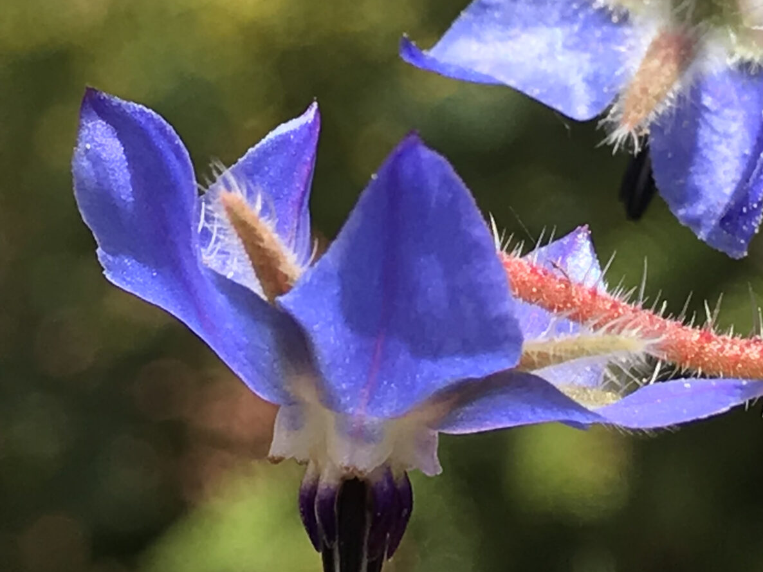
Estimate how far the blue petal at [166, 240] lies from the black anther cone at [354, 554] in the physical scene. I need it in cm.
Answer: distance from the black anther cone at [354, 554] to the blue petal at [166, 240] is roughly 1.4 cm
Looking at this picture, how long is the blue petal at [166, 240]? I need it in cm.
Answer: The longest side of the blue petal at [166, 240] is approximately 1.2 cm.
